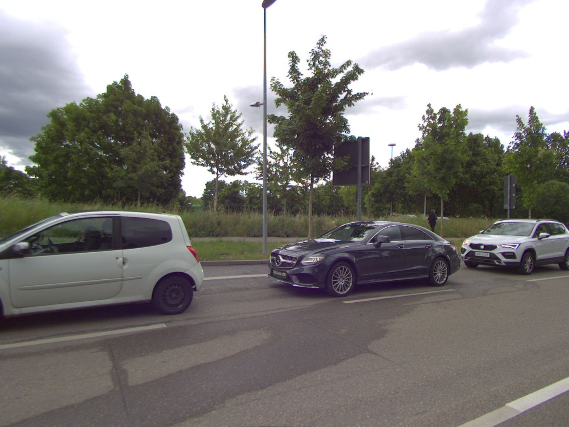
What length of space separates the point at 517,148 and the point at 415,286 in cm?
1910

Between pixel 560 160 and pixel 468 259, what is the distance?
5259cm

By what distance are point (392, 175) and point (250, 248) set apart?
904 inches

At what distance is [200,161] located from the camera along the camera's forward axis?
19047 millimetres

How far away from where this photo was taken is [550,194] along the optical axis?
3630 centimetres

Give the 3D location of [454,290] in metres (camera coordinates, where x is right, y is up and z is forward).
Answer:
(3.42, -1.49, 7.21)

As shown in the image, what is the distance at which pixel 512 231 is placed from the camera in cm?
1104

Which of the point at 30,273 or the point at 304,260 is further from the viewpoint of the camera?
the point at 304,260

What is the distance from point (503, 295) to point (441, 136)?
12.1m

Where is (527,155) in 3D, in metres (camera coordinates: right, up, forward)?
(14.19, 3.26, 21.06)

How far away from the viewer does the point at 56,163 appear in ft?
72.8

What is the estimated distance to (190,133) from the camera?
17002 millimetres

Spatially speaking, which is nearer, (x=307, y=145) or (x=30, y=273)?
(x=30, y=273)

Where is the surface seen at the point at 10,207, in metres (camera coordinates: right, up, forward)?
(-10.85, 0.22, 13.42)

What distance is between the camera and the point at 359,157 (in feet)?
45.1

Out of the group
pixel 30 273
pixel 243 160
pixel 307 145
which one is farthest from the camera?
pixel 243 160

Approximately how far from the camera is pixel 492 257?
1058 centimetres

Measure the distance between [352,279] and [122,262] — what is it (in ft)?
13.7

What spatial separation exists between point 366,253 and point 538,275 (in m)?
5.87

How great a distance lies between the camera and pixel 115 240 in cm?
474

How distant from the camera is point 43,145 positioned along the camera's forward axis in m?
20.2

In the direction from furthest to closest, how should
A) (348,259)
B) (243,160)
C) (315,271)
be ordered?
1. (243,160)
2. (348,259)
3. (315,271)

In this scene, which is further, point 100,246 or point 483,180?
point 483,180
